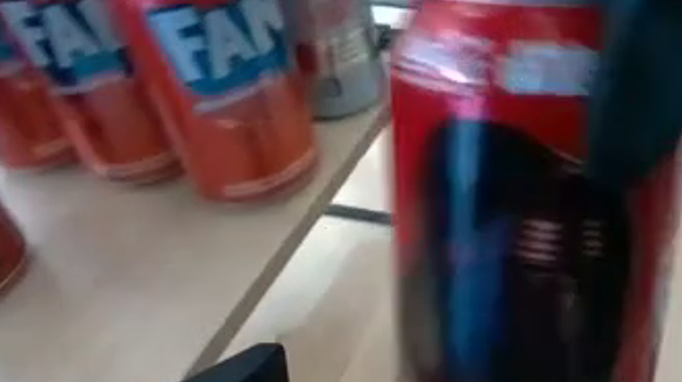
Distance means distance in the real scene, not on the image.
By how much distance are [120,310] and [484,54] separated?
0.23m

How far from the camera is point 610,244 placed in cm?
12.5

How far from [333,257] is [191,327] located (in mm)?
239

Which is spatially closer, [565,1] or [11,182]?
[565,1]

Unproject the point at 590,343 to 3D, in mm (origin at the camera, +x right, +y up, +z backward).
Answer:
(53, -32, -133)

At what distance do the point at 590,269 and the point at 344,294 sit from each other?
0.36 meters

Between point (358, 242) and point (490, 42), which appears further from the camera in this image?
point (358, 242)

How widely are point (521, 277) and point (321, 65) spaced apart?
25.3cm

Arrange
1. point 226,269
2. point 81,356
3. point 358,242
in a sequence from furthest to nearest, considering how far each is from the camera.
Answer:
point 358,242 → point 226,269 → point 81,356

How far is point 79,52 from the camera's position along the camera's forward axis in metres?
0.32

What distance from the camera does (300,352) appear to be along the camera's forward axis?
448mm

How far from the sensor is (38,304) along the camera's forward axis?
31.1cm

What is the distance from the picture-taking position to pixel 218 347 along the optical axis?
0.911 feet

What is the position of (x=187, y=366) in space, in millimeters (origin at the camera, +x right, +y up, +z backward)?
(-58, -68, -265)

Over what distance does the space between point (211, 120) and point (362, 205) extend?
0.27m

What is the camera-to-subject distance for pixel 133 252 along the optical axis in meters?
0.33

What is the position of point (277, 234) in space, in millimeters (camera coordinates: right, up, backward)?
(-27, -21, -317)

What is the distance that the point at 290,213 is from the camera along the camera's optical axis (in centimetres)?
32.7

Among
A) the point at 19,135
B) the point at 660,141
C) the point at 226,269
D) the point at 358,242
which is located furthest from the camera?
the point at 358,242

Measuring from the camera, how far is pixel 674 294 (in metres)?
0.41

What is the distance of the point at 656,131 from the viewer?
0.365 ft

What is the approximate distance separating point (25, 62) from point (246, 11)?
13.1 cm

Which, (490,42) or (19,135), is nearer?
(490,42)
